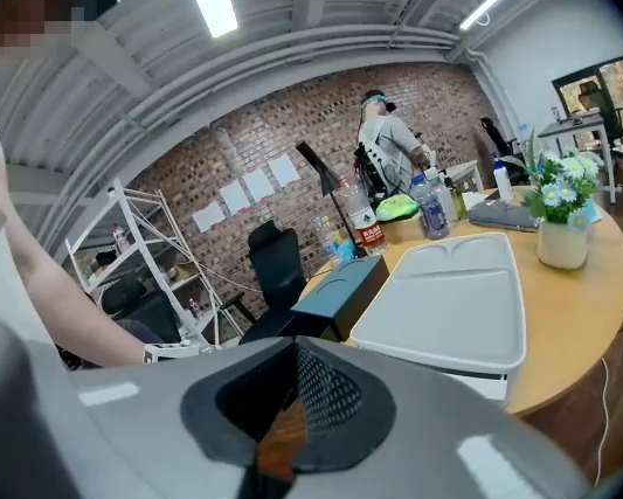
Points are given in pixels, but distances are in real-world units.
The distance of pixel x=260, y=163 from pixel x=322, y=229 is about 126 cm.
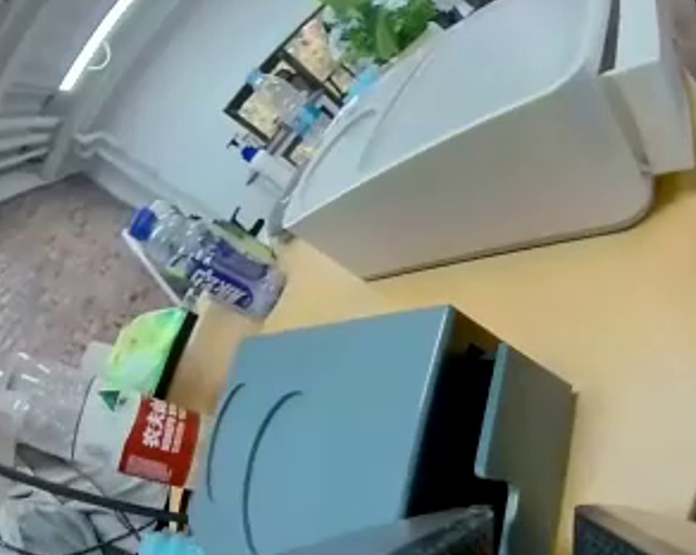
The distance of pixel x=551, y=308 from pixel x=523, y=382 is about 6 cm.
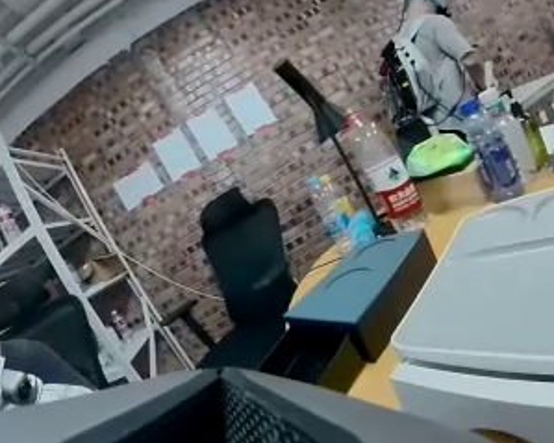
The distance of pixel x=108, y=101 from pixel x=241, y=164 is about 102 cm.
